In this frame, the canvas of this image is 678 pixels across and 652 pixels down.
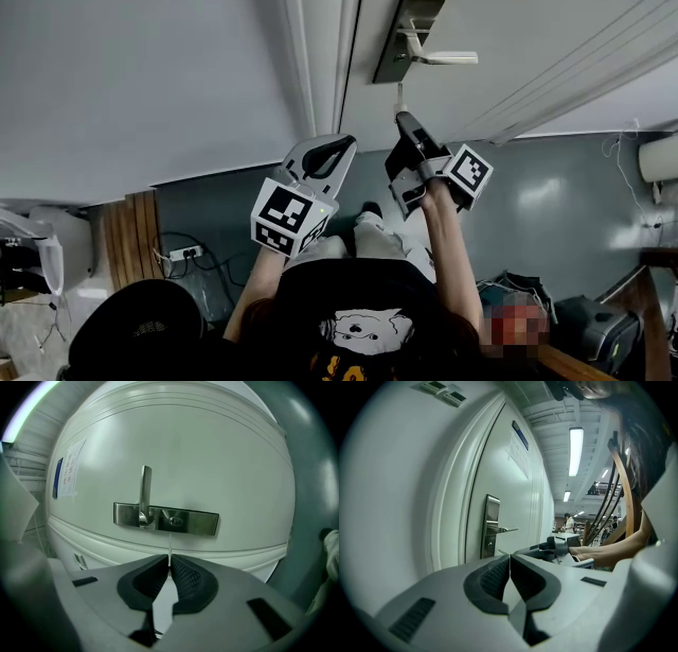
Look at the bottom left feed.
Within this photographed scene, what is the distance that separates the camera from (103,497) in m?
0.22

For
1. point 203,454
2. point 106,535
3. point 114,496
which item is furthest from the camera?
point 106,535

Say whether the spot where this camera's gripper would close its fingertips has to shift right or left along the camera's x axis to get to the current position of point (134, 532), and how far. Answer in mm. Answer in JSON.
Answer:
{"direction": "left", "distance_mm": 105}

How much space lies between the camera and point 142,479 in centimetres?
14.7

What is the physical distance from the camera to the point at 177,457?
0.643 feet

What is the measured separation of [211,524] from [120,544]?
30.7 cm

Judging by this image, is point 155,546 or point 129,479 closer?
point 129,479

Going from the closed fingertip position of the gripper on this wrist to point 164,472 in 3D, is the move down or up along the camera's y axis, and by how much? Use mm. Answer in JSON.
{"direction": "up", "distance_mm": 171}

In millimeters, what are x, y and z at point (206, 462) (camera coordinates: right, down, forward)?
(105, -154, 194)

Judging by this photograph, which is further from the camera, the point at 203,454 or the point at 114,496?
the point at 114,496

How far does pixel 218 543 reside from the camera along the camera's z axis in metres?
0.23

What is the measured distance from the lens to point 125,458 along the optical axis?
7.88 inches

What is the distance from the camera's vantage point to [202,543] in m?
0.23

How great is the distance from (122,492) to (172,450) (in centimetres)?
19.2

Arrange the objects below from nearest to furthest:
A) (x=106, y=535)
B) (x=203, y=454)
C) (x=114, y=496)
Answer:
(x=203, y=454)
(x=114, y=496)
(x=106, y=535)

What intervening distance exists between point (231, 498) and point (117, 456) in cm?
39.0

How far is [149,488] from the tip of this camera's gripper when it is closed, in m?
0.13

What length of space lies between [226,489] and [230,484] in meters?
0.02

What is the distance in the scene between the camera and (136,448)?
19.4cm

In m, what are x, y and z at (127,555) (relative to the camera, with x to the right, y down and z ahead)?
(-0.144, 0.138, 0.239)

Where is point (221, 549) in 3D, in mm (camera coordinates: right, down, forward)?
(179, 116, 237)

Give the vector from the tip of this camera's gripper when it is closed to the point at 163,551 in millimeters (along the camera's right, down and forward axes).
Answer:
(-16, 60, 136)

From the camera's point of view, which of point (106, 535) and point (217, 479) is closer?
point (217, 479)

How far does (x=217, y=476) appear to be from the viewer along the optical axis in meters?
0.20

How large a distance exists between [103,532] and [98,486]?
0.564 ft

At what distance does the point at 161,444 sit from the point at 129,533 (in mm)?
294

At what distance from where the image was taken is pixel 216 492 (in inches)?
8.16
